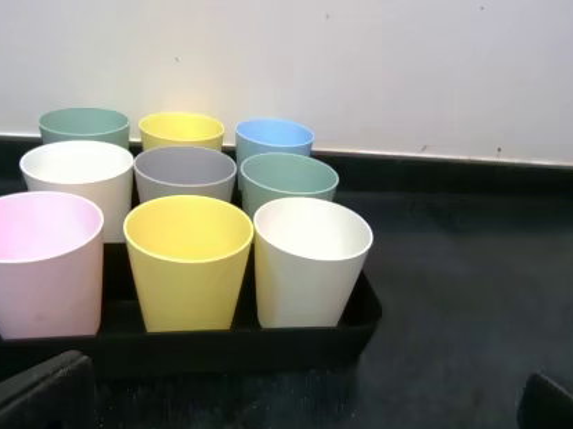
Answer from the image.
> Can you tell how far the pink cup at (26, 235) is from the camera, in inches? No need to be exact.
11 in
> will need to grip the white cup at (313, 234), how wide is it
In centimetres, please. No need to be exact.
6 cm
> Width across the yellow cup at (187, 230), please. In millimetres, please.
62 mm
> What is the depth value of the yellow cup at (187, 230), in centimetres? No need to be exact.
29 cm
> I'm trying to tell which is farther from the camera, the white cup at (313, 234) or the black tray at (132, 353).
The white cup
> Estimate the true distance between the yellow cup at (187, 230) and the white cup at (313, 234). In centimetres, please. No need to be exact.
8 cm
